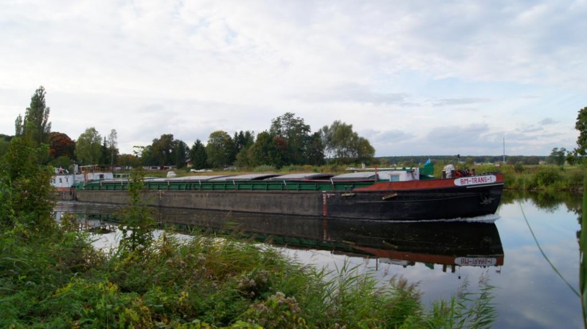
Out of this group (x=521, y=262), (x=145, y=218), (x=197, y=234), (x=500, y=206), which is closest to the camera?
(x=145, y=218)

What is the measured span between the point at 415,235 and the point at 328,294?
956 centimetres

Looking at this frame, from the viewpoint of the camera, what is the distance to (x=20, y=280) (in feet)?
13.3

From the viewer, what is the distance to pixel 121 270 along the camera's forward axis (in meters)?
4.67

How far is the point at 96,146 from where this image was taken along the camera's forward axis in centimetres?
6219

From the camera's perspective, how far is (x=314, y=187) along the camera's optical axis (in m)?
19.8

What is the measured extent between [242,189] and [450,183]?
11.4m

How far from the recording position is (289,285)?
5.09 m

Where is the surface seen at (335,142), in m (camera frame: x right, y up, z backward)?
(6.63, 3.43, -62.50)

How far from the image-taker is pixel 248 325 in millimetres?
3211

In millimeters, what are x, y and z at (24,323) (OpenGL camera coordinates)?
(-2189, -1299, -3240)

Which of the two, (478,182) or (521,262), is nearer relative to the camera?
(521,262)

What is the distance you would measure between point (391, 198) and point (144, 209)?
12.5m

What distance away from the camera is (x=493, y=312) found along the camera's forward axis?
652cm

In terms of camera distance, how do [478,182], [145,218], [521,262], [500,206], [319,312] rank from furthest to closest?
[500,206], [478,182], [521,262], [145,218], [319,312]

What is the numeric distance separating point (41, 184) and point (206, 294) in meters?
3.67

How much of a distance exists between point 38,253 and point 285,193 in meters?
15.4

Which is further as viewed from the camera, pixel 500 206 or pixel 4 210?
pixel 500 206

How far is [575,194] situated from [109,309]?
3070 centimetres

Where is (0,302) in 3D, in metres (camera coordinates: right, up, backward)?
(-2.51, -1.18, -3.41)

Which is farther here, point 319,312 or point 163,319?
point 319,312

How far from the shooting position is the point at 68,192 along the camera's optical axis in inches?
1362

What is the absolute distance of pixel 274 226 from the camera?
54.9ft
